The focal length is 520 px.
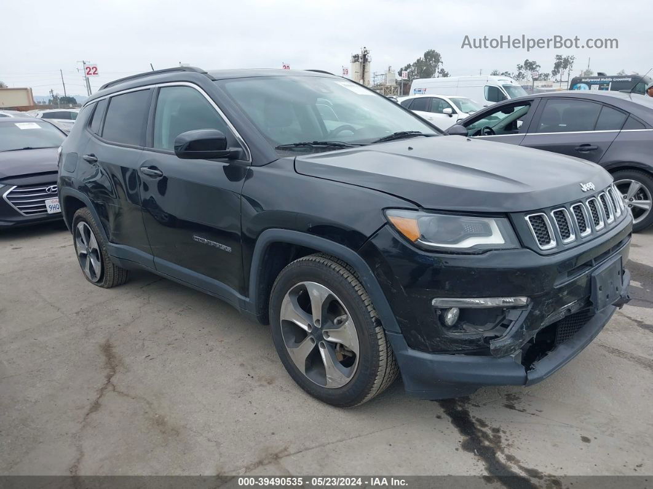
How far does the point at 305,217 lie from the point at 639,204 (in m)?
4.72

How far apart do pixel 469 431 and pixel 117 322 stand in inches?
108

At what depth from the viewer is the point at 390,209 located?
2277mm

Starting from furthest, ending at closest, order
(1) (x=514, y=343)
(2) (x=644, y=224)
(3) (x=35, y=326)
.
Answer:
(2) (x=644, y=224)
(3) (x=35, y=326)
(1) (x=514, y=343)

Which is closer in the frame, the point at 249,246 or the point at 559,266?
the point at 559,266

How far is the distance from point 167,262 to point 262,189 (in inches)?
47.2

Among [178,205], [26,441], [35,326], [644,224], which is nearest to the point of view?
[26,441]

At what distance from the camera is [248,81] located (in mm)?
3391

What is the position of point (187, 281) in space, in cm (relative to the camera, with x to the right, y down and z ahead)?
(-93, 25, 348)

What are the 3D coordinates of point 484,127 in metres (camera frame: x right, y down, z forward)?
(2.13, -1.59, 7.07)

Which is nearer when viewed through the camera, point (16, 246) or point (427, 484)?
point (427, 484)

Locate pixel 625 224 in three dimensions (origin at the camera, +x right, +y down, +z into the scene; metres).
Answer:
(1.60, -0.11, 2.79)

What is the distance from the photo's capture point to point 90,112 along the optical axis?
179 inches

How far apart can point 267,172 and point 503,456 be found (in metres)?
1.78

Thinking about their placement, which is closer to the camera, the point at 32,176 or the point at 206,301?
the point at 206,301

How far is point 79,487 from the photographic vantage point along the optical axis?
229 cm

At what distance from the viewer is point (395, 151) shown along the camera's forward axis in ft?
9.54

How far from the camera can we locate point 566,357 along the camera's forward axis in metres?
2.42

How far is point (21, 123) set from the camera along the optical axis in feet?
25.9

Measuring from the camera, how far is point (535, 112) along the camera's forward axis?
638cm

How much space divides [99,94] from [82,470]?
326cm

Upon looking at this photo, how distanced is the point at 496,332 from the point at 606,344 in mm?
1557

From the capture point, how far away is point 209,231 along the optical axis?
123 inches
